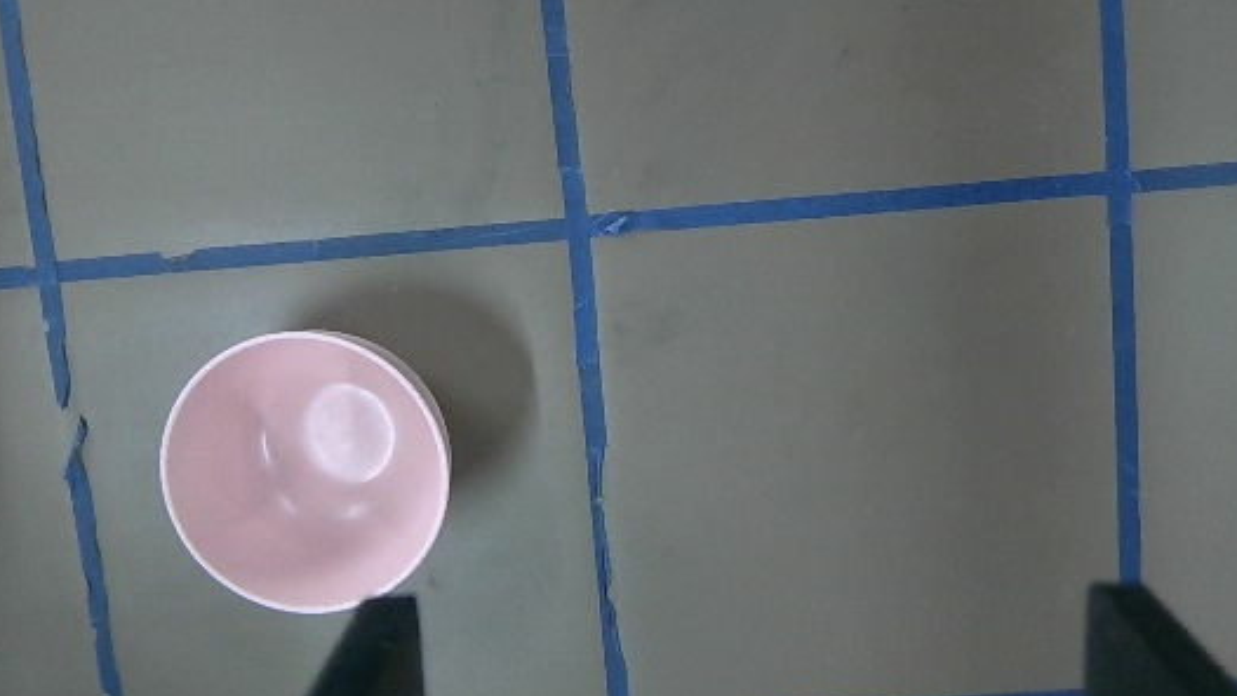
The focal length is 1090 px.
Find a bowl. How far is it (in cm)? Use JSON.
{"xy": [302, 452], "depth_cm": 50.1}
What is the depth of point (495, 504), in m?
0.501
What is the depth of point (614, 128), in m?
0.476
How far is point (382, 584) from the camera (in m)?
0.457
